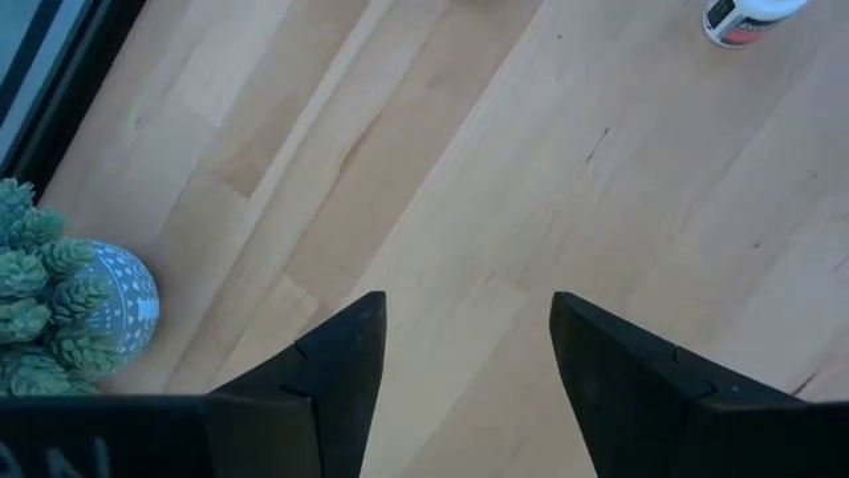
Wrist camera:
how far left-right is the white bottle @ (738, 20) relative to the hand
5.5 inches right
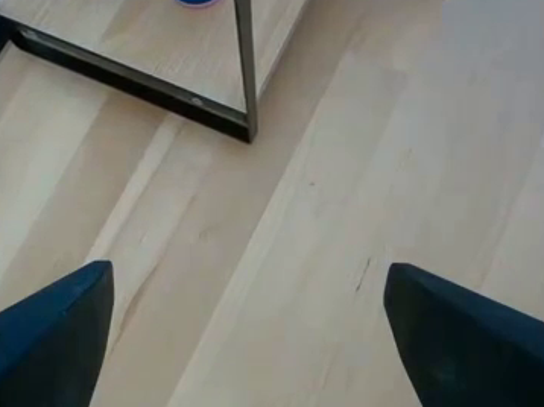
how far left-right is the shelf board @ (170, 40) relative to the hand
1.2 inches left
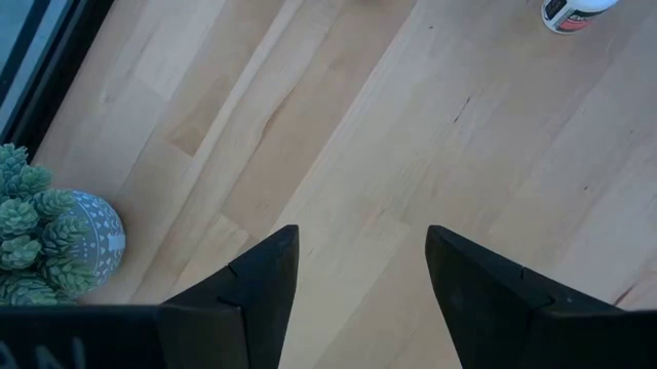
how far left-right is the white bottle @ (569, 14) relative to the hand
5.5 inches right
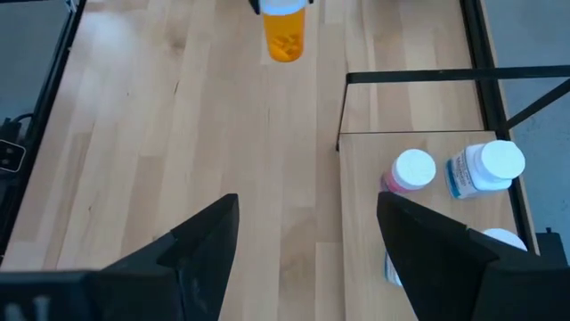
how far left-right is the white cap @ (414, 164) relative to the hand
4.7 inches right
